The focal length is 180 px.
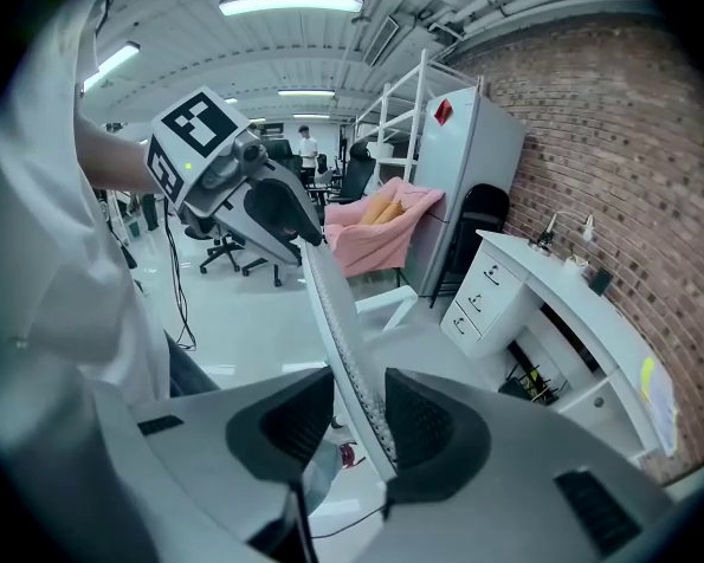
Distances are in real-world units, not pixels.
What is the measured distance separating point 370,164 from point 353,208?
0.555m

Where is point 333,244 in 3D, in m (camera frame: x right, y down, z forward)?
(-0.134, -0.263, 1.243)

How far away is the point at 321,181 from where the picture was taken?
3354 mm

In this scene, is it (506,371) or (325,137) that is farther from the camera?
(325,137)

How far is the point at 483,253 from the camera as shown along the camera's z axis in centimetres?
81.2

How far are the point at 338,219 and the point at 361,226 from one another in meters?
0.462

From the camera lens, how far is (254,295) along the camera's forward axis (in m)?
1.378

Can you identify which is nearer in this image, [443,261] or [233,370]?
[233,370]

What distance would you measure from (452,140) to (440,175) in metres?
0.242

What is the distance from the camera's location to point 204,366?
875mm

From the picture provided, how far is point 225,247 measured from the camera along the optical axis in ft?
5.396

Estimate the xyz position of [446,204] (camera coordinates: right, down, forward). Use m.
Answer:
(0.600, -0.497, 1.003)

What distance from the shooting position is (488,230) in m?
1.064

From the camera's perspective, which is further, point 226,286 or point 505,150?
point 226,286

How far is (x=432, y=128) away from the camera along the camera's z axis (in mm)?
972

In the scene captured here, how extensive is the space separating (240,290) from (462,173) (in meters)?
1.837

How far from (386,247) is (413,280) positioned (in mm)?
500

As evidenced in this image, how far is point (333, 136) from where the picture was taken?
4375 mm

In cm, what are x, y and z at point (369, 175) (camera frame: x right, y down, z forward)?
(16.3, -101.4, 155.9)

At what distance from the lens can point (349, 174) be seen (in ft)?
5.789

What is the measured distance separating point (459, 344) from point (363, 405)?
1.193 meters

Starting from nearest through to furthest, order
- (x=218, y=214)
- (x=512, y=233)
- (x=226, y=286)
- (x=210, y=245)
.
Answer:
1. (x=218, y=214)
2. (x=512, y=233)
3. (x=226, y=286)
4. (x=210, y=245)

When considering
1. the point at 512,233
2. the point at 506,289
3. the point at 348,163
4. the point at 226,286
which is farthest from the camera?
the point at 348,163
